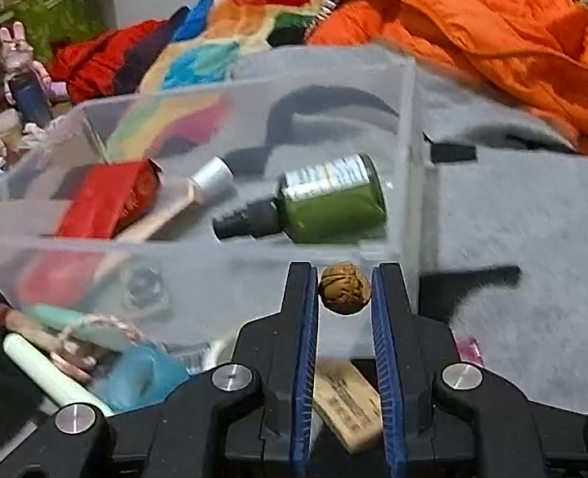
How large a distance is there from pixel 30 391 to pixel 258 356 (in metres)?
0.222

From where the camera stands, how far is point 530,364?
0.668ft

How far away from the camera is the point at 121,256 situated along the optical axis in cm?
21.3

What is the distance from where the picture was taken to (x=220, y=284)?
0.212 meters

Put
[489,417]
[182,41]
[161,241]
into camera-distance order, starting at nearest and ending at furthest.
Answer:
[489,417] < [161,241] < [182,41]

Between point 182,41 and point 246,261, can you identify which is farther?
point 182,41

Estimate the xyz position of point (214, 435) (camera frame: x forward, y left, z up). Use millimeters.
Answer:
(70, 12, -29)

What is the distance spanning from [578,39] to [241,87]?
431 mm

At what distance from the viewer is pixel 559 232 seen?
25.3 centimetres

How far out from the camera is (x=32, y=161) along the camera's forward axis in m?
0.315

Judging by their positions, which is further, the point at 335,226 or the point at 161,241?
the point at 161,241

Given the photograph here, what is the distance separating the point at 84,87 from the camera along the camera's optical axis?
122.0 centimetres

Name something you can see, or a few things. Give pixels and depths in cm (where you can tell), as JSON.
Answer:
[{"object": "tan block", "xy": [347, 403], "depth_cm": 20.4}, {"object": "small brown walnut", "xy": [345, 286], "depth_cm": 12.2}, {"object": "green bottle", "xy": [327, 197], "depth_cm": 26.3}, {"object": "clear box", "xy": [405, 119]}, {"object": "red packet", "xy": [106, 197], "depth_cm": 33.9}]

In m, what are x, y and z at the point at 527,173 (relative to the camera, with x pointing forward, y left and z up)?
(0.297, -0.149, 0.038)

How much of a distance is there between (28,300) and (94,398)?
8.8 centimetres

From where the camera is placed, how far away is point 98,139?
1.233 ft

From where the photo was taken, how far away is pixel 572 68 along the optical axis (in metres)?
0.435

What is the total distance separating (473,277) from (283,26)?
67.2 cm
